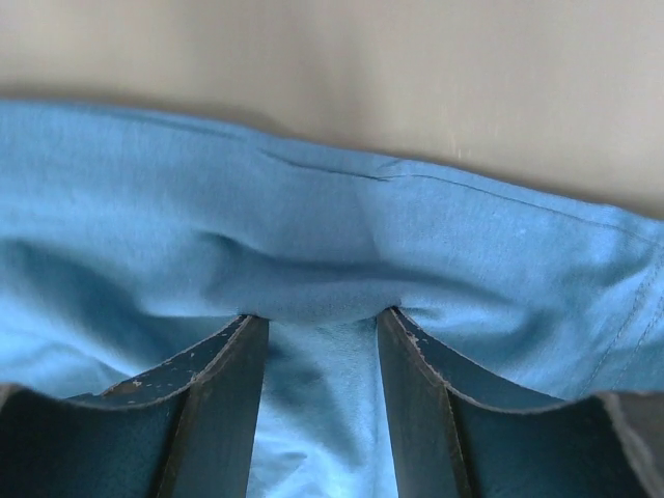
Straight-line distance, the surface at column 232, row 91 to the surface at column 362, row 477: 153 millimeters.
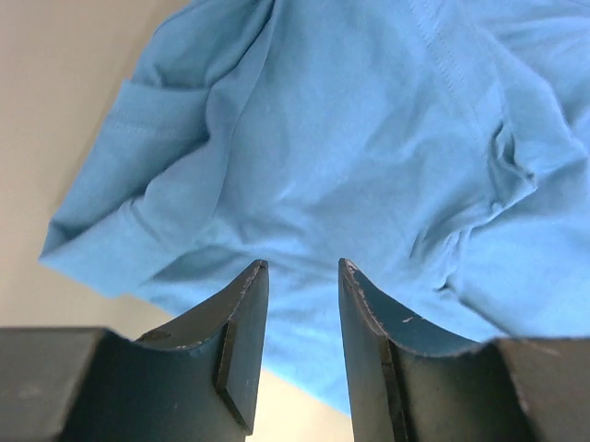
Straight-line distance, the surface at column 437, row 322 to the surface at column 93, row 96: 246 millimeters.
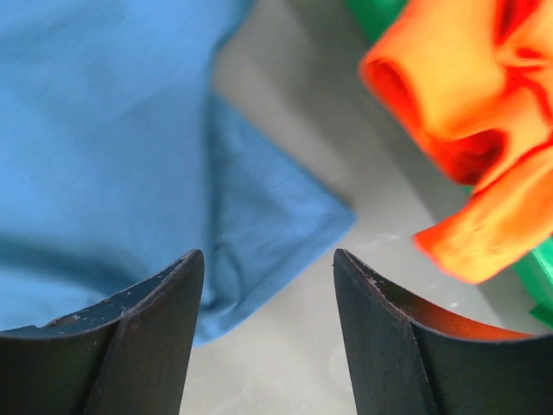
Straight-line distance, the surface at column 245, row 70 to the surface at column 226, row 397: 213 millimeters.
